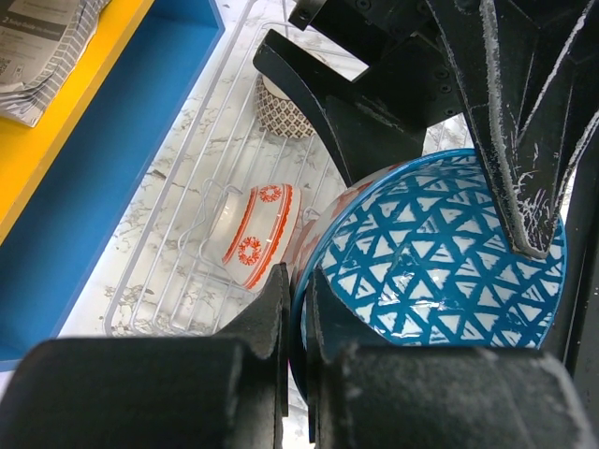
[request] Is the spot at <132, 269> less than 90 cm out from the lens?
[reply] yes
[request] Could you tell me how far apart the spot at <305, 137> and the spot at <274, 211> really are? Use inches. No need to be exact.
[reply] 8 in
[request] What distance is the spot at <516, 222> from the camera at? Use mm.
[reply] 112 mm
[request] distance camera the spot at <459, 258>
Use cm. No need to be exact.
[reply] 18 cm
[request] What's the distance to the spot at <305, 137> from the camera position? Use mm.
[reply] 478 mm
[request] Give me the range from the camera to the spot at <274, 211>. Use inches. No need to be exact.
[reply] 13 in
